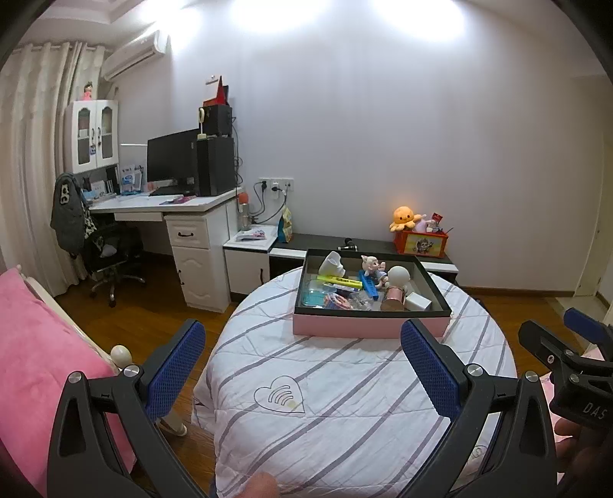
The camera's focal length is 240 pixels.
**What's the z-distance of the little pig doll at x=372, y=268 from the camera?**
~52.5 centimeters

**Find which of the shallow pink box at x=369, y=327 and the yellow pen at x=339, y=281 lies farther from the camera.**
the yellow pen

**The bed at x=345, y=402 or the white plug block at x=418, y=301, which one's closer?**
the bed

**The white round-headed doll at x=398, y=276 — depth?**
~46.3 centimeters

